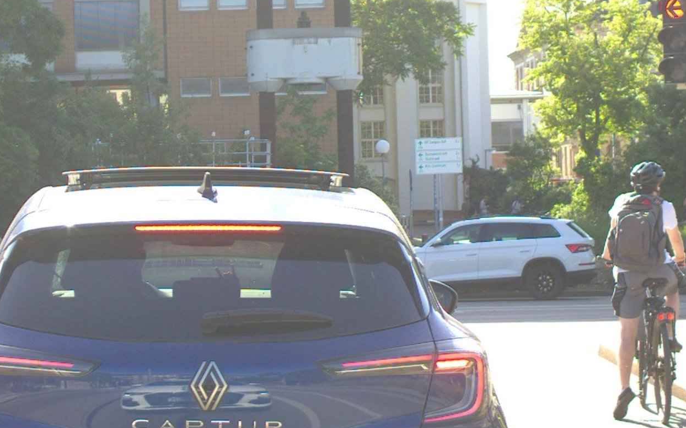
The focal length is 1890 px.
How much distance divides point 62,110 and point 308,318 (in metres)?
56.2

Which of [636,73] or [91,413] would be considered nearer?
[91,413]

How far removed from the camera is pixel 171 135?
41.1 m

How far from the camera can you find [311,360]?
490 cm

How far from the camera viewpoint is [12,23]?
54547 mm

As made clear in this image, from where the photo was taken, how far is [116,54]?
260 ft

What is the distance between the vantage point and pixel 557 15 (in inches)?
3134

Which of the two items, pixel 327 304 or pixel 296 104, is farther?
pixel 296 104

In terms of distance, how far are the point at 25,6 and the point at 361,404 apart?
5080cm

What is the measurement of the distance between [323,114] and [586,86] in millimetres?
14223

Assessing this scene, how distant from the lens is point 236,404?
4.79m

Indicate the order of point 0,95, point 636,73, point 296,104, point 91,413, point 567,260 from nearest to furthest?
point 91,413
point 567,260
point 0,95
point 296,104
point 636,73

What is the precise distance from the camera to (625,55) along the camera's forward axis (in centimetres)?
7632

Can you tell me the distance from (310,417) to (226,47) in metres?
75.0

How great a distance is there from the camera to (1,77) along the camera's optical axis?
53181 millimetres

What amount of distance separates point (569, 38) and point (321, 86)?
15598 mm

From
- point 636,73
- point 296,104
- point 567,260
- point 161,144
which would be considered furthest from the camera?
point 636,73

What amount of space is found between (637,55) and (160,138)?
38.8 m

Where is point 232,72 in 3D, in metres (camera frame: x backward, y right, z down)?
(-79.45, -4.63, -5.89)

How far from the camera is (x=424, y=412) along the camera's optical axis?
4.94 meters

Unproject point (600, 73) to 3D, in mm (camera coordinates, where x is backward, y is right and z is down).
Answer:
(-76318, 10318, -5598)

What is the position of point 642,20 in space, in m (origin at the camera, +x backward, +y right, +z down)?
(-79.60, 12.51, -8.07)

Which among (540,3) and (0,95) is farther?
(540,3)
